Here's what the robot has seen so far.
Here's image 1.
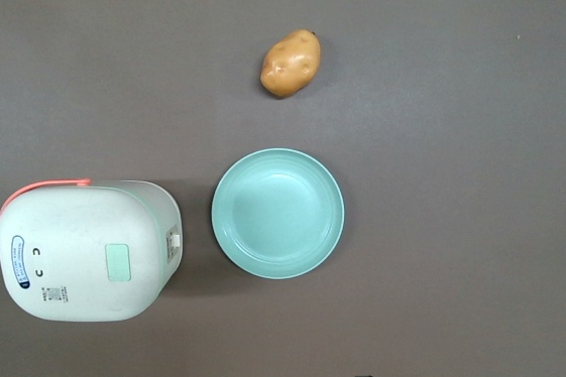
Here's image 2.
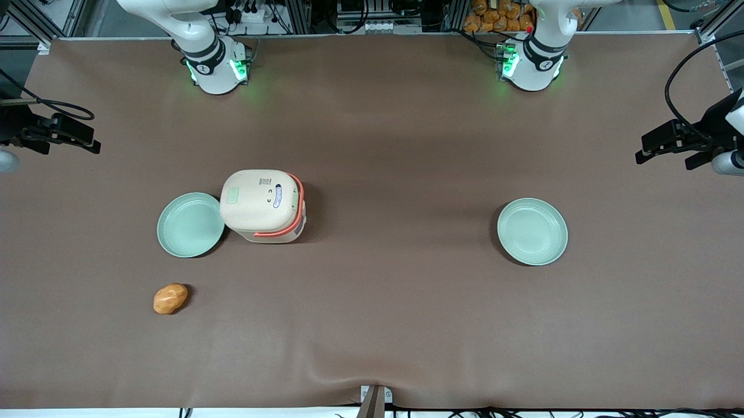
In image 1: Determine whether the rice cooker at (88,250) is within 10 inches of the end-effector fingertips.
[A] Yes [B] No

[B] No

